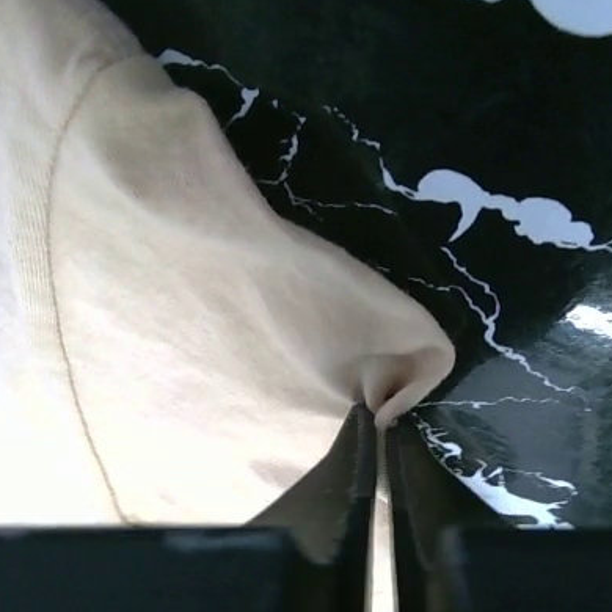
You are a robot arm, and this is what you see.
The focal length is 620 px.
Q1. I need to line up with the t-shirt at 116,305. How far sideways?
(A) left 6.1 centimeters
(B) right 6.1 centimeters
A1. A

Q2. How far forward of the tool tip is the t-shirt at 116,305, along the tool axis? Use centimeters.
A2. 1.6 centimeters

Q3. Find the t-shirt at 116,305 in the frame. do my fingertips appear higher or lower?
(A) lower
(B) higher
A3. A

